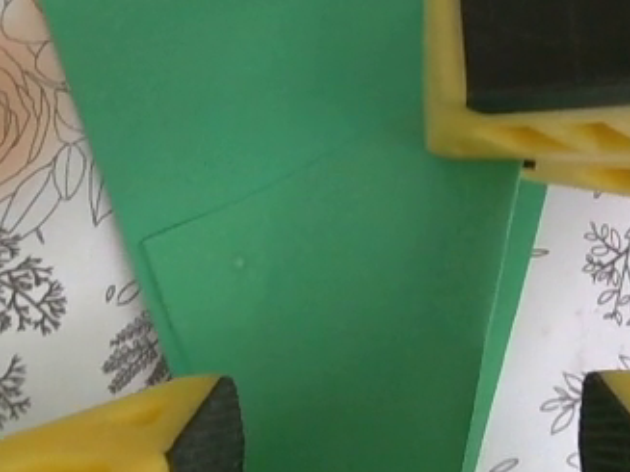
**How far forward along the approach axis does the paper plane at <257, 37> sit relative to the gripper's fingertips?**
Around 7.8 centimetres forward.

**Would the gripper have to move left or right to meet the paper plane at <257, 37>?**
Left.

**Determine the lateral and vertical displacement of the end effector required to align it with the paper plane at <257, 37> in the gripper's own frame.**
The gripper should go 3.1 centimetres left and 2.2 centimetres up.

